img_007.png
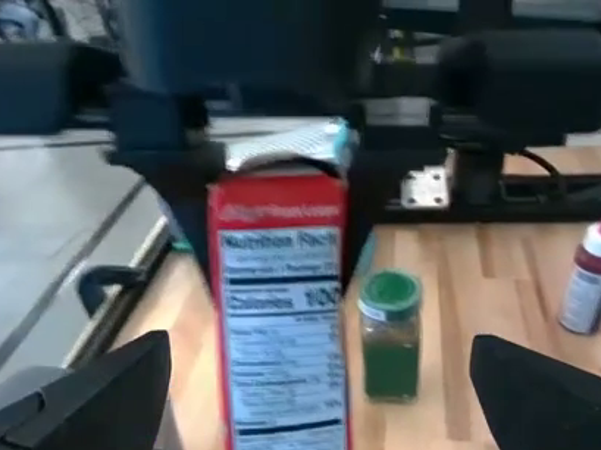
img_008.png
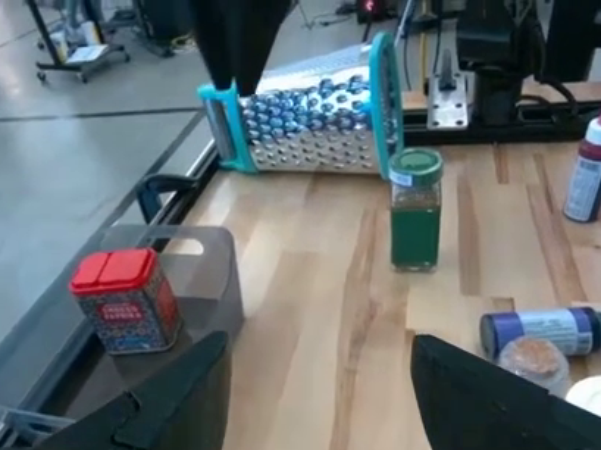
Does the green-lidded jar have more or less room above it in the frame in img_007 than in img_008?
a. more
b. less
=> a.
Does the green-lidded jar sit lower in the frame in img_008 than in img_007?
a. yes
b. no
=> b.
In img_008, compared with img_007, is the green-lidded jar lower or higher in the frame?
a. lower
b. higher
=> b.
